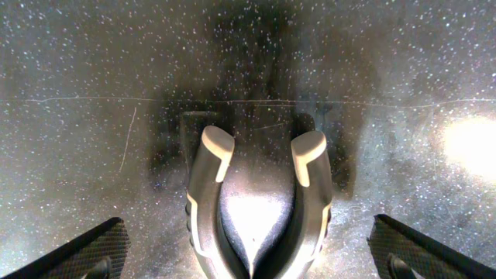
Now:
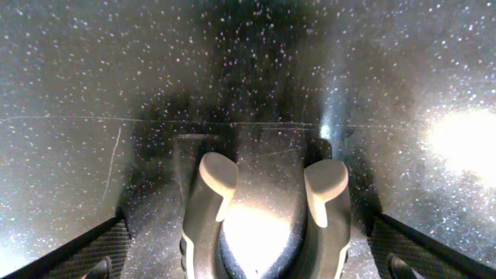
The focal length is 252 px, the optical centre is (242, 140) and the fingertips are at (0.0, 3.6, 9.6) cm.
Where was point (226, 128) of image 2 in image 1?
[224, 105]
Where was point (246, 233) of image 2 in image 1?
[243, 202]
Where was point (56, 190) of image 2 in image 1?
[80, 163]
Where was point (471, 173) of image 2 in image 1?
[437, 144]
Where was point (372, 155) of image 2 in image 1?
[349, 128]
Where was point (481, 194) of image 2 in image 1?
[447, 163]
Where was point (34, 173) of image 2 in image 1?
[63, 148]
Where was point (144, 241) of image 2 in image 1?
[154, 210]
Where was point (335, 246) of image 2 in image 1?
[317, 203]
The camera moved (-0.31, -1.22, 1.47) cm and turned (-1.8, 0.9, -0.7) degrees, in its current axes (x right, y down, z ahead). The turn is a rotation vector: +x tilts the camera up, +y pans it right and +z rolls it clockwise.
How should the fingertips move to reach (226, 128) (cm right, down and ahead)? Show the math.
Same point in image 1: (224, 105)
Lens distortion: small
With the camera's turn undone = (224, 105) rotated by (1.8, -0.9, 0.7) degrees = (220, 97)
Disparity in y = 97 - 128 = -31 px
Pixels from centre = 97 - 140 = -43 px
Depth = (focal length · move down - pixels from centre · move ahead) / disparity = (252 · (-1.22) - (-43) · 1.47) / (-31) = (-307.44 - (-63.21)) / (-31) = -244.23 / (-31) = 7.9 cm
Right of the camera = (x - centre x) · depth / focal length = (226 - 242) · 7.9 / 252 = -0.5 cm
Down from the camera = (y - centre y) · depth / focal length = (128 - 140) · 7.9 / 252 = -0.4 cm
From the fingertips = (right, down, depth) - fingertips = (-0.5, -0.4, 7.9) - (0.0, 3.6, 9.6) = (-0.5, -4.0, -1.7) cm
Between the fingers? no
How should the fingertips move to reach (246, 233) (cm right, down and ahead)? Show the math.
Same point in image 1: (243, 202)
Lens distortion: small
With the camera's turn undone = (243, 202) rotated by (1.8, -0.9, 0.7) degrees = (238, 194)
Disparity in y = 194 - 233 = -39 px
Pixels from centre = 194 - 140 = 54 px
Depth = (focal length · move down - pixels from centre · move ahead) / disparity = (252 · (-1.22) - 54 · 1.47) / (-39) = (-307.44 - 79.38) / (-39) = -386.82 / (-39) = 9.9 cm
Right of the camera = (x - centre x) · depth / focal length = (246 - 242) · 9.9 / 252 = 0.2 cm
Down from the camera = (y - centre y) · depth / focal length = (233 - 140) · 9.9 / 252 = 3.7 cm
From the fingertips = (right, down, depth) - fingertips = (0.2, 3.7, 9.9) - (0.0, 3.6, 9.6) = (0.2, 0.1, 0.3) cm
Between the fingers? yes
